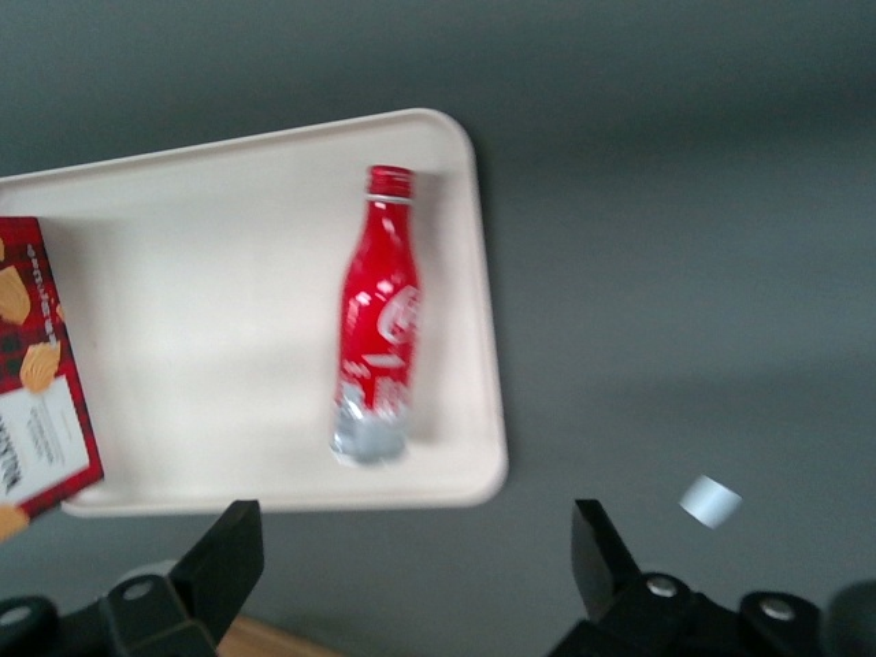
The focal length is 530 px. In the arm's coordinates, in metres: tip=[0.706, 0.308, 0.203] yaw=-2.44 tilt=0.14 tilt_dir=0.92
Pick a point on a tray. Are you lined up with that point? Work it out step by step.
Tray: pixel (199, 256)
Going straight down, the gripper lands at: (475, 357)
Offset right in the image ~ -0.198 m
Offset up in the image ~ 0.073 m
Image right, in the arm's axes = (cos(yaw), sin(yaw)) = (cos(-2.44), sin(-2.44)) = (-0.764, -0.645)
Image up, in the arm's axes = (-sin(yaw), cos(yaw)) = (0.645, -0.764)
Move = offset right * image right + offset up * image up = -0.198 * (-0.764, -0.645) + 0.073 * (0.645, -0.764) = (0.198, 0.072) m
New position = tip + move = (0.706, 0.308) + (0.198, 0.072) = (0.904, 0.380) m
Distance to move = sqrt(0.198**2 + 0.072**2) = 0.211 m
Lined up (within 0.02 m)? 0.211 >= 0.02, so no
